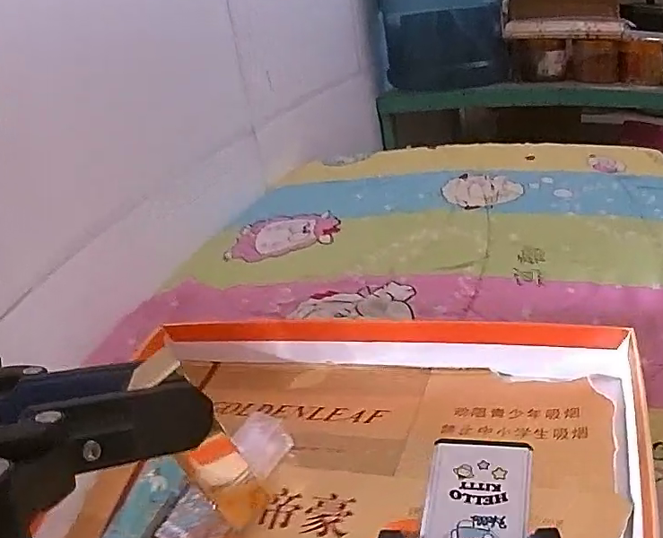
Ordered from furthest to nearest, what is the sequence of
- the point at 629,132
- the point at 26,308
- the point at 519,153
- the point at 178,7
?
the point at 629,132, the point at 519,153, the point at 178,7, the point at 26,308

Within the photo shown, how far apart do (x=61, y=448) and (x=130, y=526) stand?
0.155 m

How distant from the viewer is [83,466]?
11.6 centimetres

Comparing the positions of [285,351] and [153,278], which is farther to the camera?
[153,278]

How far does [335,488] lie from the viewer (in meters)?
0.239

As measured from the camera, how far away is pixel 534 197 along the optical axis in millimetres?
512

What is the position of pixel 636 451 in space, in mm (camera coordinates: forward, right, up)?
(199, 129, -75)

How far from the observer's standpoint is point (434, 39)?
1.101 m

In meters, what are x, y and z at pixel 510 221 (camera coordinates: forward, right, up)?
(0.473, 0.156, 0.046)

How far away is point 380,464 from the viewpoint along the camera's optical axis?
0.804 feet

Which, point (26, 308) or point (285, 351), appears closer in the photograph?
point (285, 351)

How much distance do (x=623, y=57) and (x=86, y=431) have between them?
1.182m

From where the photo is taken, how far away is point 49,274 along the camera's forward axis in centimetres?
41.7

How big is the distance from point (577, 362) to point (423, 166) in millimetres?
434

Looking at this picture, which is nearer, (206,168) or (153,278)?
(153,278)

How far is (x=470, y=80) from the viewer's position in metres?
1.087

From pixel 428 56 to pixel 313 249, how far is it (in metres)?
0.789

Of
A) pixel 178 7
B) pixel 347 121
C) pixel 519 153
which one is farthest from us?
pixel 347 121

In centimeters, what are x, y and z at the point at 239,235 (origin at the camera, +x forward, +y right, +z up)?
(58.0, -9.8, 3.8)

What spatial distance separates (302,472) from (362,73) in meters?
0.945

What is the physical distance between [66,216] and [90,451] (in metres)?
0.372

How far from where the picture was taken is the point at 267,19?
0.730 metres

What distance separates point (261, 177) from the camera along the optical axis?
73.0 cm
